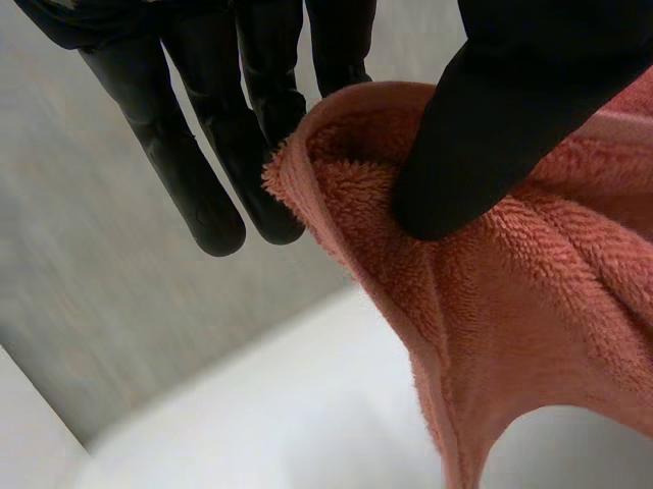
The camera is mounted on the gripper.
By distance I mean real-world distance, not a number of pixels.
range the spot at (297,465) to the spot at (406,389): 11.9 centimeters
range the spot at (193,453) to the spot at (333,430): 17.8 centimeters
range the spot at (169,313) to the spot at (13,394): 23.6 centimeters
